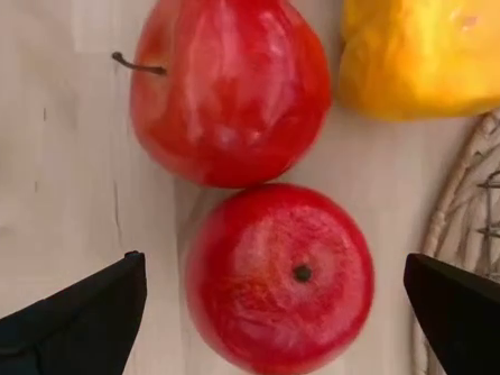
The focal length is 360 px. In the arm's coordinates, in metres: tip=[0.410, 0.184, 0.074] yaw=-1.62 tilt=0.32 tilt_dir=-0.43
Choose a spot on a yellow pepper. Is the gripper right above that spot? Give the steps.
Yellow pepper: pixel (452, 51)
Where the gripper would land: (272, 256)
Error right in the image ≈ 0.064 m
Error up in the image ≈ 0.072 m
Image right, in the arm's axes = (cos(yaw), sin(yaw)) = (cos(-1.62), sin(-1.62)) = (-0.049, -0.999)
Image up, in the arm's axes = (-sin(yaw), cos(yaw)) = (0.999, -0.049)
Move = error right × image right + error up × image up = 0.064 × (-0.049, -0.999) + 0.072 × (0.999, -0.049) = (0.069, -0.067) m
New position = tip + move = (0.410, 0.184) + (0.069, -0.067) = (0.479, 0.117) m
Distance to move = √(0.069² + (-0.067)²) = 0.096 m
Lined up (within 0.02 m)? 0.096 ≥ 0.02, so no
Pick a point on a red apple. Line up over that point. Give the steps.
Red apple: pixel (279, 279)
Where the gripper would land: (272, 256)
Error right in the image ≈ 0.002 m
Error up in the image ≈ -0.007 m
Image right, in the arm's axes = (cos(yaw), sin(yaw)) = (cos(-1.62), sin(-1.62)) = (-0.049, -0.999)
Image up, in the arm's axes = (-sin(yaw), cos(yaw)) = (0.999, -0.049)
Move = error right × image right + error up × image up = 0.002 × (-0.049, -0.999) + (-0.007) × (0.999, -0.049) = (-0.007, -0.002) m
New position = tip + move = (0.410, 0.184) + (-0.007, -0.002) = (0.403, 0.182) m
Distance to move = √((-0.007)² + (-0.002)²) = 0.007 m
Lined up before moving (within 0.02 m)? 0.007 < 0.02, so yes
